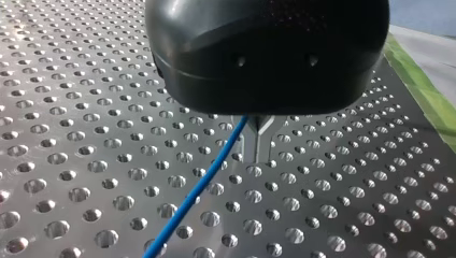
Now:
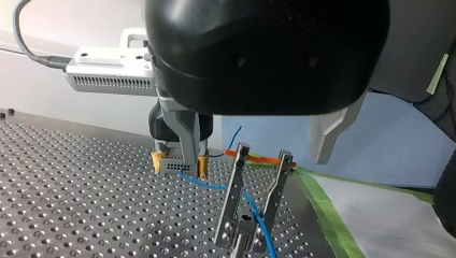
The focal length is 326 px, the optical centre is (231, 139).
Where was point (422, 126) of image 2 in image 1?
out of view
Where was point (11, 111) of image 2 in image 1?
out of view
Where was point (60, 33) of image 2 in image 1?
out of view
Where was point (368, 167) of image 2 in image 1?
[440, 21]
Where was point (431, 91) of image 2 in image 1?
out of view
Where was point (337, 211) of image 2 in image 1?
[398, 42]
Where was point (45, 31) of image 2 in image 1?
out of view
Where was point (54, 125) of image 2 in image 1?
out of view
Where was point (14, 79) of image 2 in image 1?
out of view
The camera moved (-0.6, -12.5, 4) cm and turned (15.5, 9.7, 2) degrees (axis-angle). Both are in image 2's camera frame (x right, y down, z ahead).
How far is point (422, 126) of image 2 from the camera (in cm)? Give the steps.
Same point in image 1: out of view, so can't triangulate
Depth by eye ≈ 95.9 cm
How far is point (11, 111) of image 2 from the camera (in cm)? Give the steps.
Same point in image 1: out of view, so can't triangulate
Depth by eye ≈ 59.6 cm
